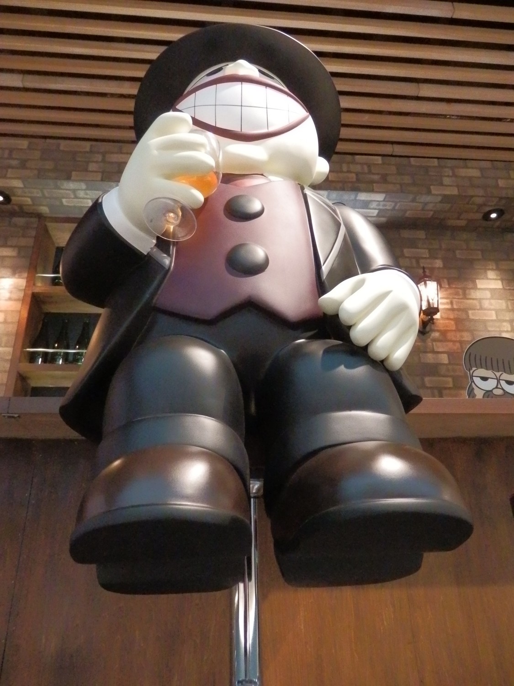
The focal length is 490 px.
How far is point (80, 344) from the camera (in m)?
2.531
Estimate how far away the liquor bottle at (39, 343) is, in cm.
257.4
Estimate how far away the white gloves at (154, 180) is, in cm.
76.9
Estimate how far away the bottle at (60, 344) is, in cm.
257.4
